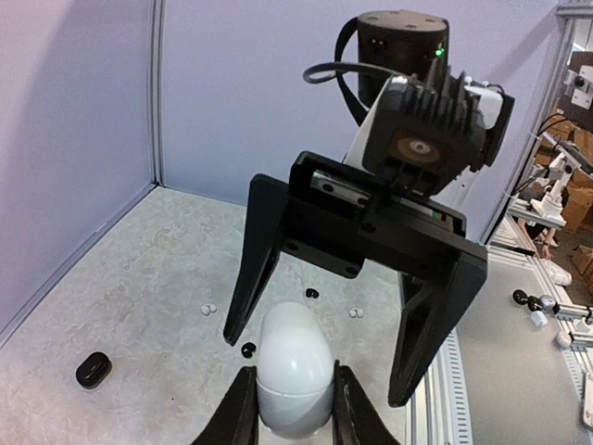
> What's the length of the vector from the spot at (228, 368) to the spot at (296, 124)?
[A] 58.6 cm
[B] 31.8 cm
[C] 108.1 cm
A
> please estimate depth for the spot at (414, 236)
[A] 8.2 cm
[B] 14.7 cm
B
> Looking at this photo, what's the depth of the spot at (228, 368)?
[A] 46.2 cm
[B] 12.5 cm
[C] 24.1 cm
A
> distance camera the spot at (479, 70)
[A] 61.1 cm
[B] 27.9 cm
A
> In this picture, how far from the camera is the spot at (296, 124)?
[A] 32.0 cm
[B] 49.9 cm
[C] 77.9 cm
C
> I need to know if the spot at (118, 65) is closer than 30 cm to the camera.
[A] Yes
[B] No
B
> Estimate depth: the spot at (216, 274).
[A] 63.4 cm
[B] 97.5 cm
A
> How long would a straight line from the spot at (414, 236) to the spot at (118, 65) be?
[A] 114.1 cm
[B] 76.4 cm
B
